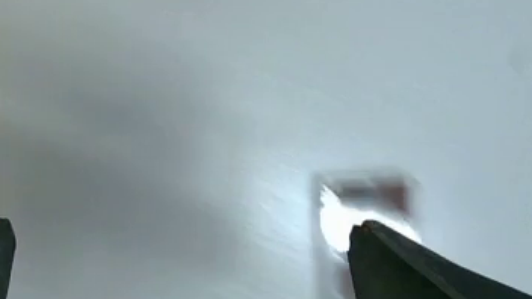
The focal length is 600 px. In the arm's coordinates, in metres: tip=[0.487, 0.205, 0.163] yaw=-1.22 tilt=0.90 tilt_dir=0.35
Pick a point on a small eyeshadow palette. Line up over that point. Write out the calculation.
Small eyeshadow palette: pixel (352, 197)
Where the gripper would land: (180, 198)
Offset right in the image ≈ 0.094 m
Offset up in the image ≈ 0.000 m
Image right, in the arm's axes = (cos(yaw), sin(yaw)) = (cos(-1.22), sin(-1.22)) = (0.344, -0.939)
Image up, in the arm's axes = (-sin(yaw), cos(yaw)) = (0.939, 0.344)
Move = offset right · image right + offset up · image up = 0.094 · (0.344, -0.939) + 0.000 · (0.939, 0.344) = (0.032, -0.088) m
Goal = tip + move = (0.487, 0.205) + (0.032, -0.088) = (0.519, 0.117) m
Distance to move = √(0.032² + (-0.088)²) = 0.094 m
Lined up already (within 0.02 m)? 0.094 ≥ 0.02, so no
